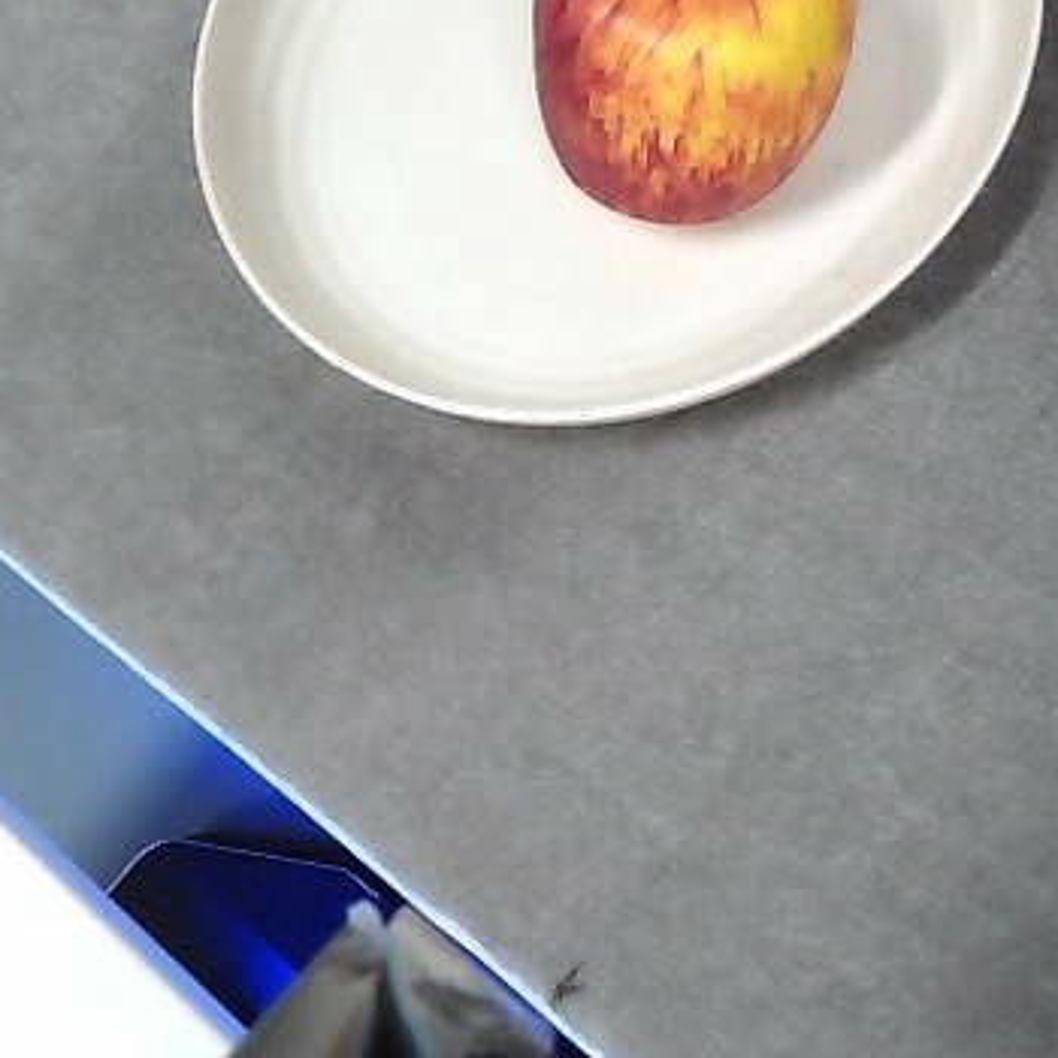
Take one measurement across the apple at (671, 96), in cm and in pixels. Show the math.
Actual span ≈ 6.3 cm
Opposite edges: (539, 96), (838, 96)
Span in pixels = 838 - 539 = 299 px
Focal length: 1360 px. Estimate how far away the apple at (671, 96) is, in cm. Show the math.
Distance = focal length · actual span / span in pixels = 1360 · 6.3 / 299 = 28.7 cm
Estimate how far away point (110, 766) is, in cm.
115.7
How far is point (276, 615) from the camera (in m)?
0.341
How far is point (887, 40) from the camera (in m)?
0.329
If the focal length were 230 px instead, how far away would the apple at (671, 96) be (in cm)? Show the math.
Distance = focal length · actual span / span in pixels = 230 · 6.3 / 299 = 4.8 cm
